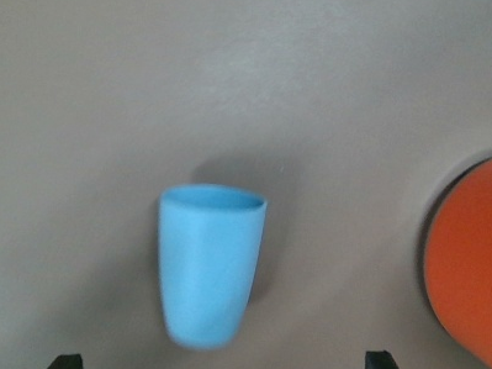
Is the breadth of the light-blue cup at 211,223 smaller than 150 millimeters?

yes

